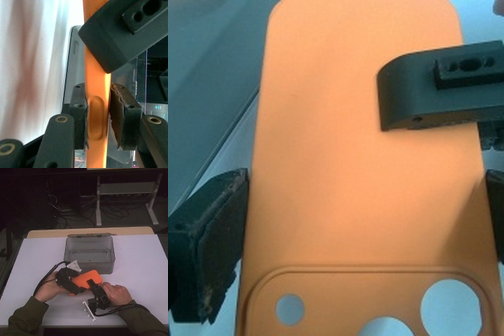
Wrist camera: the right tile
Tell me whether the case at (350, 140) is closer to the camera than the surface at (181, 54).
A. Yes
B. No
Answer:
A. Yes
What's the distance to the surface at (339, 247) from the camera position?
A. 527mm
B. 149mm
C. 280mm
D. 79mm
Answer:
D. 79mm
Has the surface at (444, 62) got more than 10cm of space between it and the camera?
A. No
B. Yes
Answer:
A. No
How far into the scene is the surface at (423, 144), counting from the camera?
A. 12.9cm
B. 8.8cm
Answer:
B. 8.8cm
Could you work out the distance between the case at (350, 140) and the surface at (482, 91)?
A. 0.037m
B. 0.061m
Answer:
A. 0.037m
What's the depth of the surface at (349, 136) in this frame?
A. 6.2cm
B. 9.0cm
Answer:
B. 9.0cm
